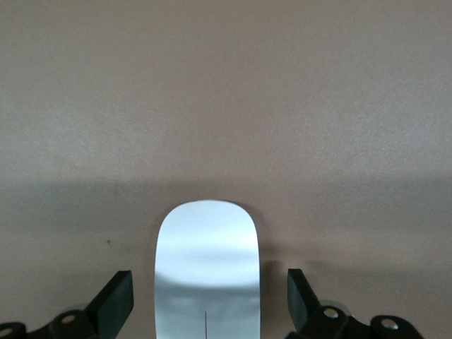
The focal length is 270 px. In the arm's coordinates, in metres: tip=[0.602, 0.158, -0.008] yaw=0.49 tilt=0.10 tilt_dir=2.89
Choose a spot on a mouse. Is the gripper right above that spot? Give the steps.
Mouse: at (207, 269)
Where the gripper would land: (211, 276)
Gap right in the image ≈ 0.000 m
Gap up in the image ≈ 0.009 m
Image right, in the arm's axes = (cos(yaw), sin(yaw)) = (cos(0.49), sin(0.49)) = (0.882, 0.471)
Image up, in the arm's axes = (-sin(yaw), cos(yaw)) = (-0.471, 0.882)
Move = gap right × image right + gap up × image up = 0.000 × (0.882, 0.471) + 0.009 × (-0.471, 0.882) = (-0.004, 0.008) m
Goal = tip + move = (0.602, 0.158) + (-0.004, 0.008) = (0.598, 0.166) m
Length of the move = √((-0.004)² + 0.008²) = 0.009 m
Lined up (within 0.02 m)? 0.009 < 0.02, so yes
